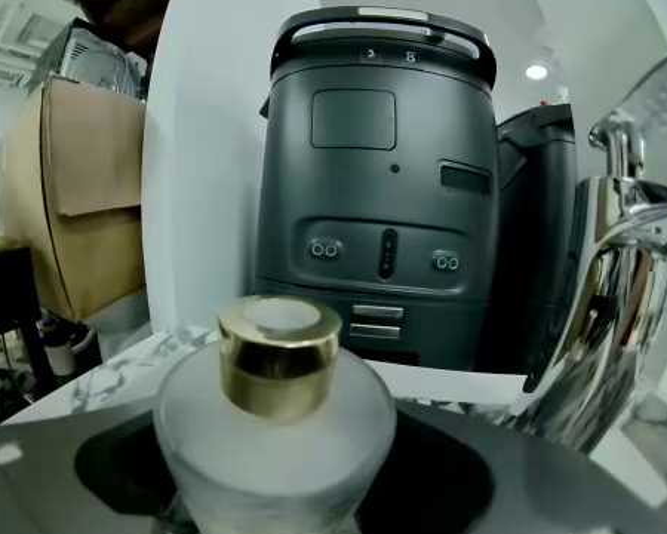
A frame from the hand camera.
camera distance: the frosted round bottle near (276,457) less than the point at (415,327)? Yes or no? Yes.
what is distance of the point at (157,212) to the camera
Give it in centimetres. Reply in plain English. The camera sees the point at (157,212) at a depth of 36.5cm.
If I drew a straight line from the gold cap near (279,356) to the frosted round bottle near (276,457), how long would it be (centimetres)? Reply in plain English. The estimated distance from the frosted round bottle near (276,457) to the gold cap near (279,356) is 3.3cm.
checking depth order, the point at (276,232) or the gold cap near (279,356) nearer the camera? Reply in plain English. Of the two, the point at (276,232) and the gold cap near (279,356), the one nearest the camera is the gold cap near (279,356).
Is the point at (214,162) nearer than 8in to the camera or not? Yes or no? No.
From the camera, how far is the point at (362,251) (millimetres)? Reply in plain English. The point at (362,251) sits 429mm from the camera.
